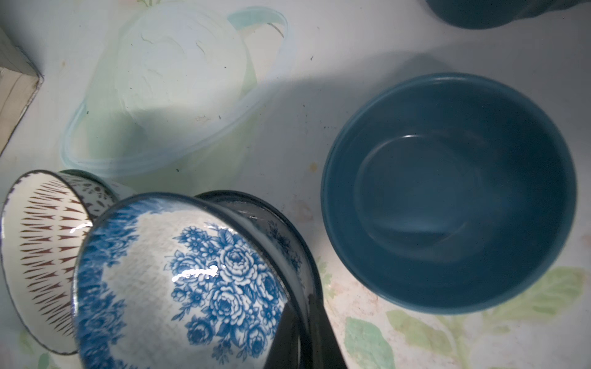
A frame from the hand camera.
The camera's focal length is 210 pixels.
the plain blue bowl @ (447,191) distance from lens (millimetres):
143
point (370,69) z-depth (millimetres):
157
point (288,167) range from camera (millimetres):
174
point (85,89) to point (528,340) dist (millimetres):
447
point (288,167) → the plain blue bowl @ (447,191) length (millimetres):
116
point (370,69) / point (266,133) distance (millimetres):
94
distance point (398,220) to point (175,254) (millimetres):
149
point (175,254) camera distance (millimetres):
125
